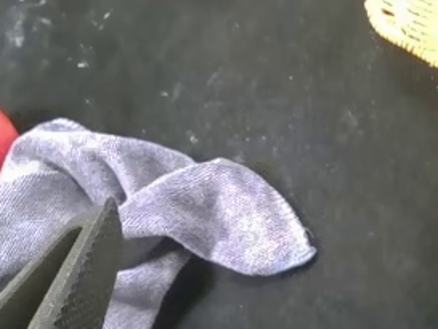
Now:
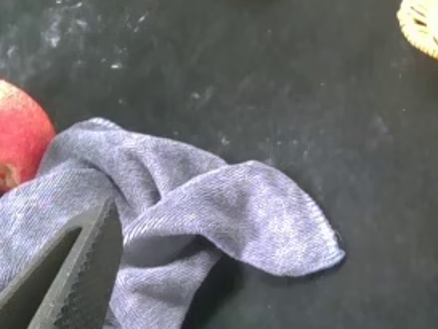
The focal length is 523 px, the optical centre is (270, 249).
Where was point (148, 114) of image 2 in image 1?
[115, 114]
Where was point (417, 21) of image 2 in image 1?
[385, 11]
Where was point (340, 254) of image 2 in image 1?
[312, 251]
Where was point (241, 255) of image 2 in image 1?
[210, 256]
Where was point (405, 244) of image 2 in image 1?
[376, 239]
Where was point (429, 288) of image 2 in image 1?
[401, 283]
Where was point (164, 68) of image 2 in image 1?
[130, 65]
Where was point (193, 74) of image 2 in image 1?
[159, 71]
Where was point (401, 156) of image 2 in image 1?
[371, 149]
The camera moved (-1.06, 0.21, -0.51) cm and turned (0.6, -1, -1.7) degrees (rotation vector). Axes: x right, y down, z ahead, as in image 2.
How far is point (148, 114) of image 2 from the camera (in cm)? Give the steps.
Match in image 1: (115, 114)
Lens distortion: small
Without the rotation = (115, 114) rotated by (-0.6, 1, 1.7) degrees = (129, 116)
Disparity in x = 129 - 148 = -19 px
Pixels from centre = 129 - 270 = -141 px
Depth = (focal length * move right - pixels from centre * move ahead) / disparity = (523 * (-1.06) - (-141) * (-0.51)) / (-19) = (-554.38 - 71.91) / (-19) = -626.29 / (-19) = 33.0 cm
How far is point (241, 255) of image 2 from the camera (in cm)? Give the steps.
Match in image 1: (210, 256)
Lens distortion: small
Without the rotation = (210, 256) rotated by (-0.6, 1, 1.7) degrees = (219, 260)
Disparity in x = 219 - 241 = -22 px
Pixels from centre = 219 - 270 = -51 px
Depth = (focal length * move right - pixels from centre * move ahead) / disparity = (523 * (-1.06) - (-51) * (-0.51)) / (-22) = (-554.38 - 26.01) / (-22) = -580.39 / (-22) = 26.4 cm
